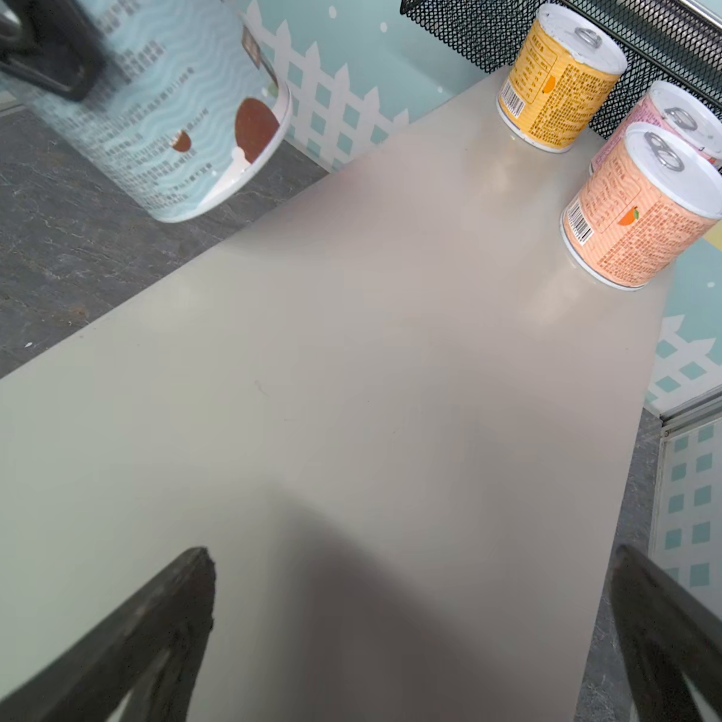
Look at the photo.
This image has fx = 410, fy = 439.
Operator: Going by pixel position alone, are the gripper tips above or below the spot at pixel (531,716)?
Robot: The gripper tips appear above the spot at pixel (531,716) in the picture.
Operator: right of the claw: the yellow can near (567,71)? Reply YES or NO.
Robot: YES
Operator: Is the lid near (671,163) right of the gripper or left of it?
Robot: Right, as far as I can tell.
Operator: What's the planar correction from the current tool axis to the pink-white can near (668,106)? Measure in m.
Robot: It's 0.185 m to the right and 0.100 m up in the gripper's frame.
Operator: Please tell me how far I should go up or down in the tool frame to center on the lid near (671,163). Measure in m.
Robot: The up/down offset of the lid near (671,163) from the tool axis, in gripper coordinates, is 0.069 m up.
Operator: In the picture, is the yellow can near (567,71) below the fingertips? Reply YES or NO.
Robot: NO.
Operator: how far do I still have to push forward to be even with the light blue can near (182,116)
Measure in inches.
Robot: 3.3 in ahead.
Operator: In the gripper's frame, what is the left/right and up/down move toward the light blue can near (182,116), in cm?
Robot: The sideways and vertical offset from the gripper's axis to the light blue can near (182,116) is 7.0 cm to the left and 9.0 cm up.
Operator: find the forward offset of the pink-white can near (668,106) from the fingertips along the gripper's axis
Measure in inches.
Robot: Still 10.3 in.
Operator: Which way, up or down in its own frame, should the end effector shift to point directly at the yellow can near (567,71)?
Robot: For pointing at the yellow can near (567,71), the required vertical shift in the gripper's own frame is up.
